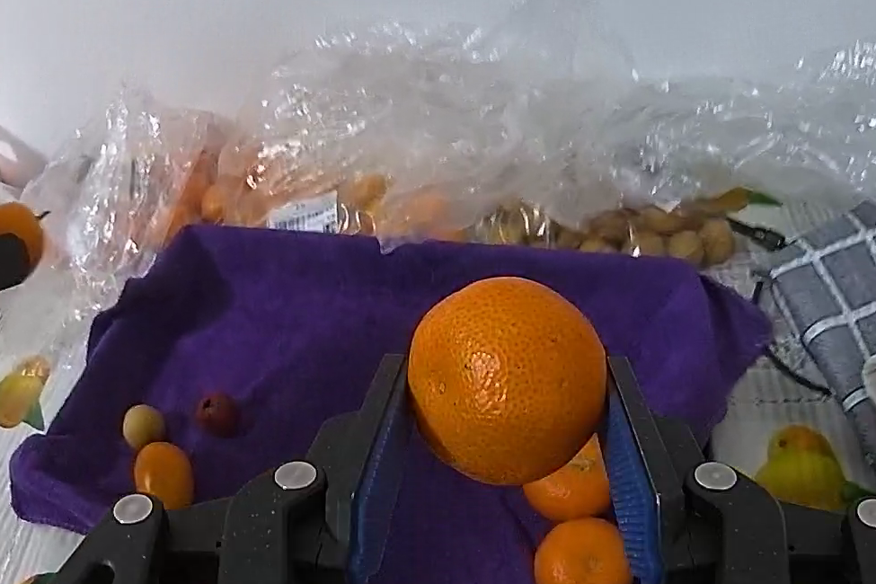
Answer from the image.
After mirroring the image left-to-right, is the grey checked cloth at 836,281 on the left or right side?
Answer:
left
Sharing only one half of the picture, right or left, which half would mostly leave out the purple towel at 287,322?
Answer:
right
